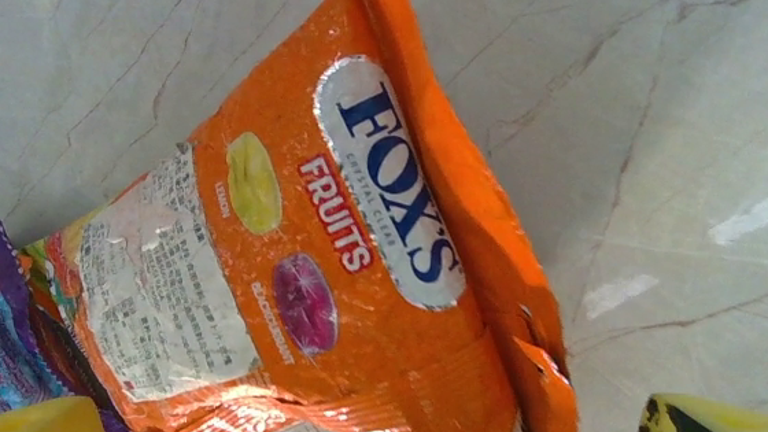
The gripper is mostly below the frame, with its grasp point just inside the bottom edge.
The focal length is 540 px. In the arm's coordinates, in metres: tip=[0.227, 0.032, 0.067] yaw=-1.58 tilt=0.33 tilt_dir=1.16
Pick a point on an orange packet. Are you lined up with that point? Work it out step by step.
Orange packet: at (340, 302)
Spot straight below the gripper: (378, 406)
Offset right in the picture ~ -0.006 m
Offset up in the picture ~ 0.020 m
Picture right, in the arm's axes = (cos(yaw), sin(yaw)) = (cos(-1.58), sin(-1.58)) = (-0.009, -1.000)
Picture up, in the arm's axes = (-sin(yaw), cos(yaw)) = (1.000, -0.009)
Move = offset right * picture right + offset up * picture up = -0.006 * (-0.009, -1.000) + 0.020 * (1.000, -0.009) = (0.020, 0.006) m
Target = tip + move = (0.227, 0.032) + (0.020, 0.006) = (0.247, 0.038) m
Length of the move = sqrt(0.020**2 + 0.006**2) = 0.021 m
Lined up (within 0.02 m)? 0.021 >= 0.02, so no
